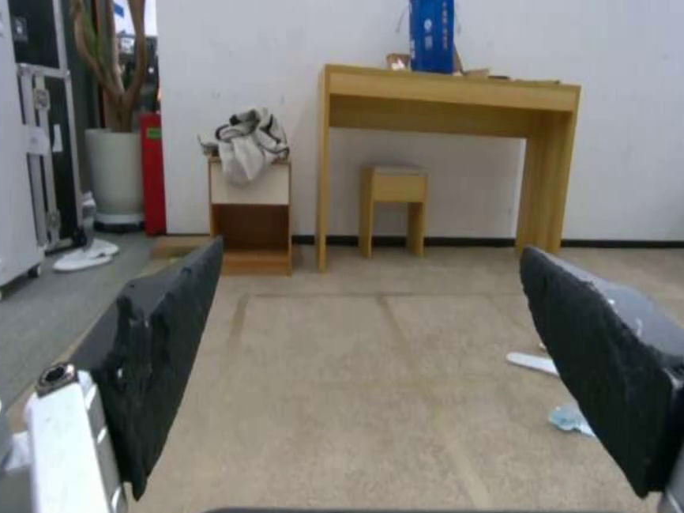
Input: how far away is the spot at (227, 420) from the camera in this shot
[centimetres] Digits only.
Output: 100.2
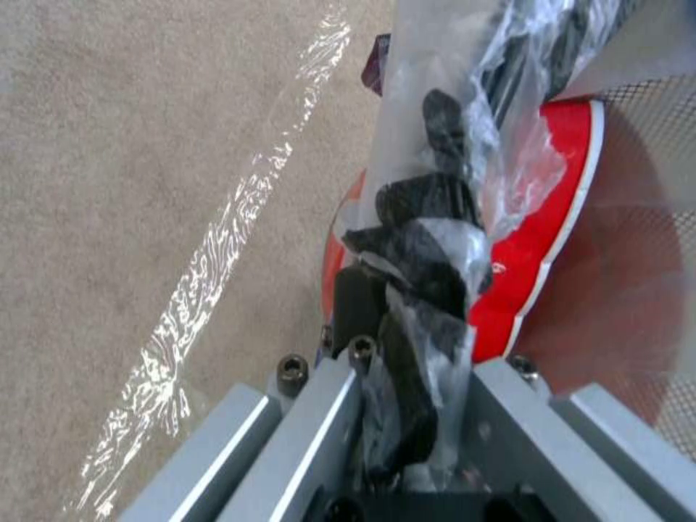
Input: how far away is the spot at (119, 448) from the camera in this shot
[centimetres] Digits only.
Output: 34.9
